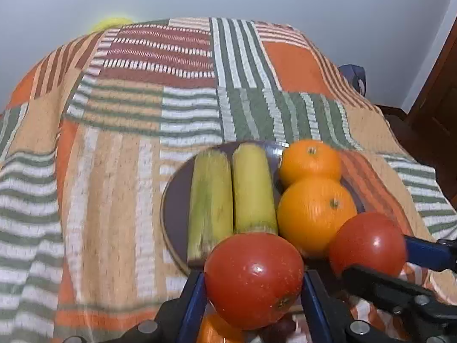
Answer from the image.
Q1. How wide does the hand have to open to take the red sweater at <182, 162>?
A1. I can't find the red sweater in this picture.

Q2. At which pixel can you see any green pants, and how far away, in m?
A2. I can't tell, because I don't see any green pants.

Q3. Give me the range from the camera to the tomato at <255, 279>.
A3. It's about 0.10 metres away.

